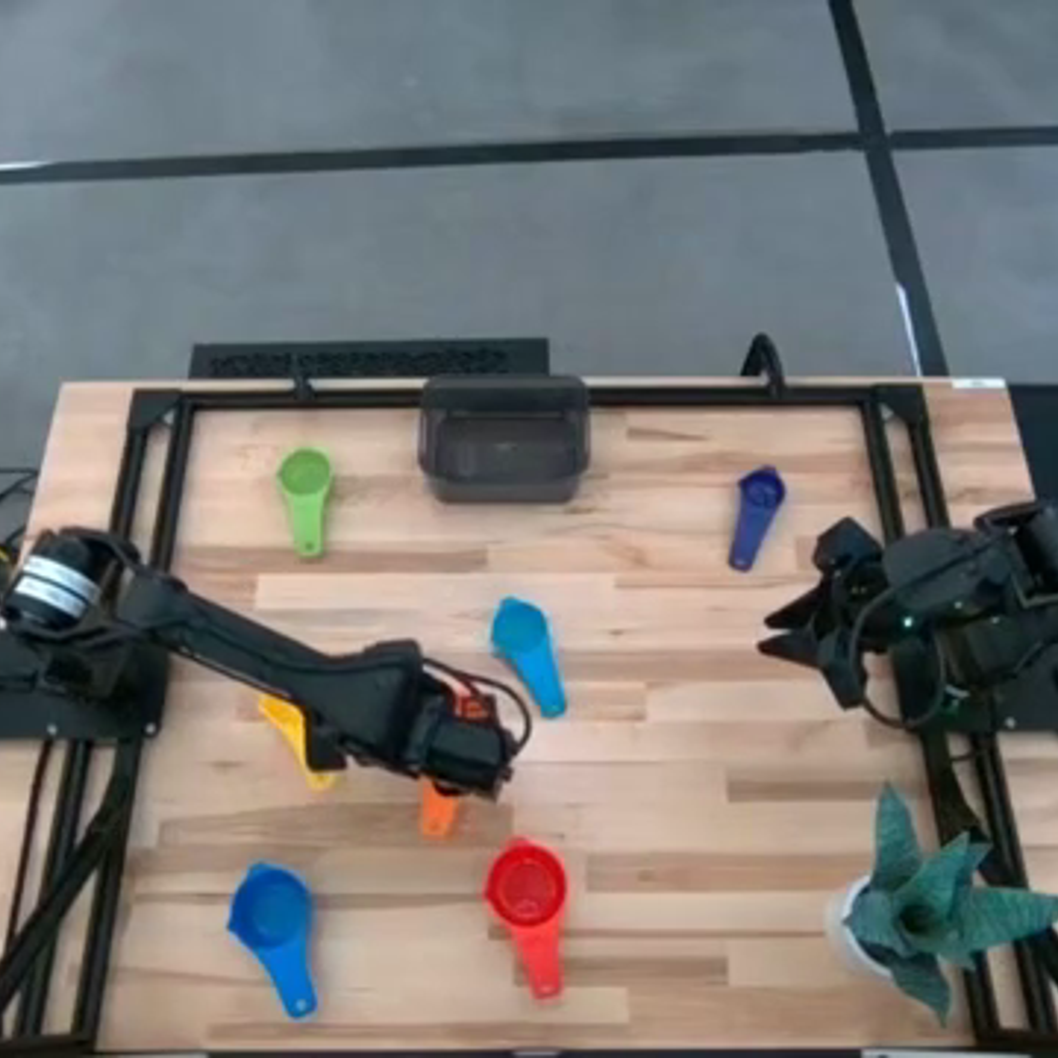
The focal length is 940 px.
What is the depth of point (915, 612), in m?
0.743
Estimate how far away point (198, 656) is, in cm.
66.5
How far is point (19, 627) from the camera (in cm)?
66.3
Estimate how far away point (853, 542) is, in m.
0.758
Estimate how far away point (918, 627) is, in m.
0.749
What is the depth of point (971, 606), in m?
0.685
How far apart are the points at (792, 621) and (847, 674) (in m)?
0.135
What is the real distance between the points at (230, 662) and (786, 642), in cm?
45.4
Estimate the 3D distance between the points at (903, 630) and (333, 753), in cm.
51.6
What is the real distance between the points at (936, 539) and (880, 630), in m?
0.119
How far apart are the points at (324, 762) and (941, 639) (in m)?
0.615
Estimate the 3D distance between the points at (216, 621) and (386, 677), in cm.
13.4
